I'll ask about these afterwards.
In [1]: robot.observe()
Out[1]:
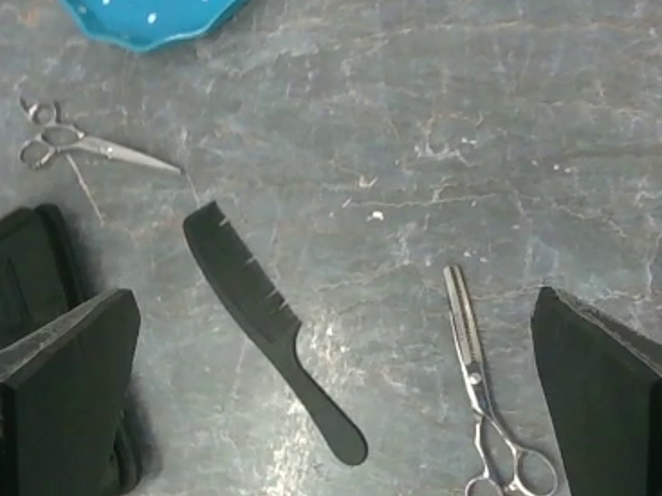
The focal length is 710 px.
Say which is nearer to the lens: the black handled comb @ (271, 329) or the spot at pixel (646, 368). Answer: spot at pixel (646, 368)
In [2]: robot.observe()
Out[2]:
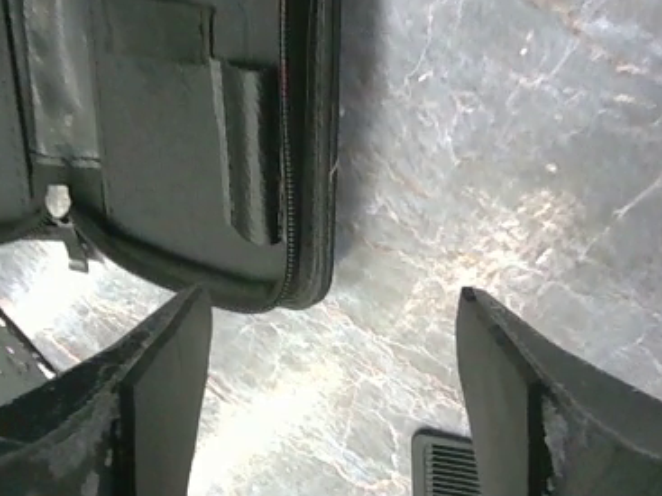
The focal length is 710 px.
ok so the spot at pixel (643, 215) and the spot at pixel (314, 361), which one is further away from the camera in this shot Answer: spot at pixel (314, 361)
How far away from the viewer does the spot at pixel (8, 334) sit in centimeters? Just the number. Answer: 31.1
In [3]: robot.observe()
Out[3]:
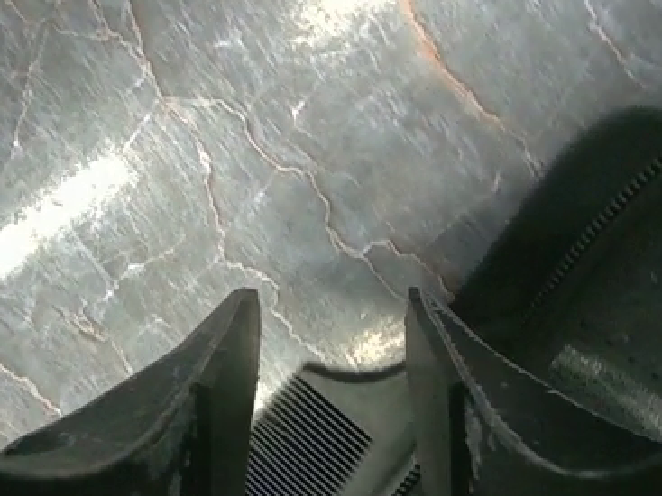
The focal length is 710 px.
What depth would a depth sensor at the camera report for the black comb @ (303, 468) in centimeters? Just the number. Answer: 17.9
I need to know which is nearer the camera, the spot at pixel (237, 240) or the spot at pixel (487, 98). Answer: spot at pixel (487, 98)
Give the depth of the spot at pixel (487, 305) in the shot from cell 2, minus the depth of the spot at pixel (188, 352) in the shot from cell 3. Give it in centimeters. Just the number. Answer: 2.5
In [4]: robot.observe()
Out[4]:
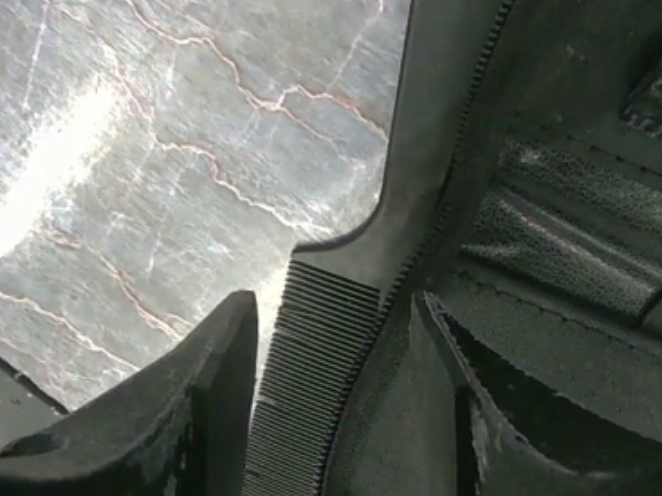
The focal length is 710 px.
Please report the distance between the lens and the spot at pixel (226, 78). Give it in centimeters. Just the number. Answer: 15.5
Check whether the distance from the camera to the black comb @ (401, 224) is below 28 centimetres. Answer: yes
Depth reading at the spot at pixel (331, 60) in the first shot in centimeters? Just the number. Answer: 49.4
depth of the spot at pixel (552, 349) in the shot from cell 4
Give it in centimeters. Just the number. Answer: 15.8
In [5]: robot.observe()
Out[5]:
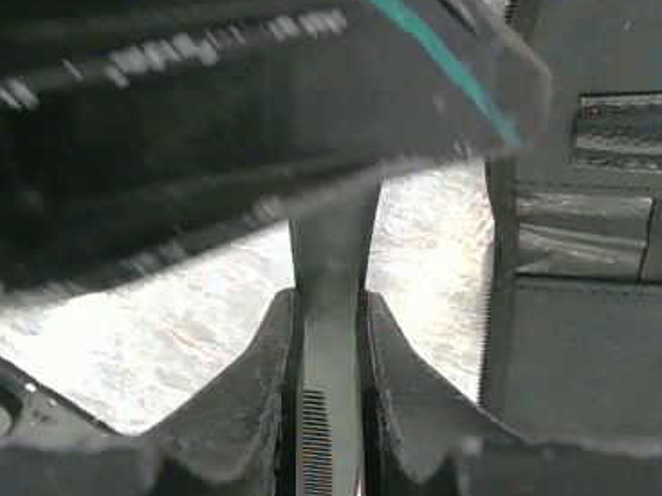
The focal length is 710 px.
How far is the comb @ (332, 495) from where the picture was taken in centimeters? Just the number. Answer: 18.5
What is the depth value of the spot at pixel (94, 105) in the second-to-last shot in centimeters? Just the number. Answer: 16.9
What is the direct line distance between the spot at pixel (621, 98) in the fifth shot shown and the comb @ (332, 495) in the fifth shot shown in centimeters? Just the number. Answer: 14.4
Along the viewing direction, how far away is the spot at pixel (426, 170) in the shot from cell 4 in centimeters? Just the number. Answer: 15.3
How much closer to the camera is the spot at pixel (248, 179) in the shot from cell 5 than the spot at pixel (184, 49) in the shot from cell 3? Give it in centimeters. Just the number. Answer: 6.2
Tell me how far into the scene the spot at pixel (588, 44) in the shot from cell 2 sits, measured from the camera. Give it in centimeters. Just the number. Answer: 18.1
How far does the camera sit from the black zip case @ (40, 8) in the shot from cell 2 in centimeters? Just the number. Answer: 23.3
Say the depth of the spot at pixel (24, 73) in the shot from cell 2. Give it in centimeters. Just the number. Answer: 24.2
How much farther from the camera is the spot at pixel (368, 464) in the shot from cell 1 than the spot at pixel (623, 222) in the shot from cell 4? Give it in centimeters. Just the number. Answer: 30.5
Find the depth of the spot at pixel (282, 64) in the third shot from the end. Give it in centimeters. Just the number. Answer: 14.5
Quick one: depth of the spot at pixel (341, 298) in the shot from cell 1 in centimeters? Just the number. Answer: 46.6
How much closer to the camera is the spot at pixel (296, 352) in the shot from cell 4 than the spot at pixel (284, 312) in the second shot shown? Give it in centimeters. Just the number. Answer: 5.6
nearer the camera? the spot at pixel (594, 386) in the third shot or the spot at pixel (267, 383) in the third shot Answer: spot at pixel (594, 386) in the third shot
